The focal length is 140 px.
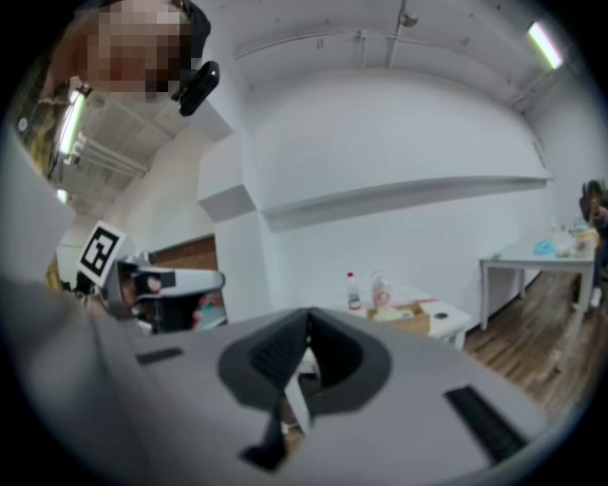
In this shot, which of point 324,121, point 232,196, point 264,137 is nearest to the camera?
point 232,196

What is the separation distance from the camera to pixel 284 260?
1.096m

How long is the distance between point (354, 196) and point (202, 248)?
1501 mm

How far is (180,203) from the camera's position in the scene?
47.54 inches

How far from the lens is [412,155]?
2.677 feet

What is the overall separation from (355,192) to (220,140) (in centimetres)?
112.4

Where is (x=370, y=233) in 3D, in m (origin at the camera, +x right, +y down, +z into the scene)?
(0.469, -0.044, 0.993)

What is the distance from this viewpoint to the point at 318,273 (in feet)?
3.421

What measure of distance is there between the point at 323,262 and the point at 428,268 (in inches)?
32.60

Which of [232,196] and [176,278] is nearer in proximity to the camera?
[176,278]

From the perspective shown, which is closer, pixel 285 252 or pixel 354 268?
pixel 354 268

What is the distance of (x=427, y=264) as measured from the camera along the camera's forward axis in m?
0.898

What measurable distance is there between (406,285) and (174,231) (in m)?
2.196

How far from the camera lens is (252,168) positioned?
3.195 feet

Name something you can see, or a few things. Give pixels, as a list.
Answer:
- holder [405,323]

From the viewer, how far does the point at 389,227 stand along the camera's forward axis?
97.0cm

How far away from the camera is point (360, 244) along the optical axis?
1.002 meters

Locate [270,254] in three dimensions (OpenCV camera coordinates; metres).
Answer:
(-0.266, 0.108, 1.024)
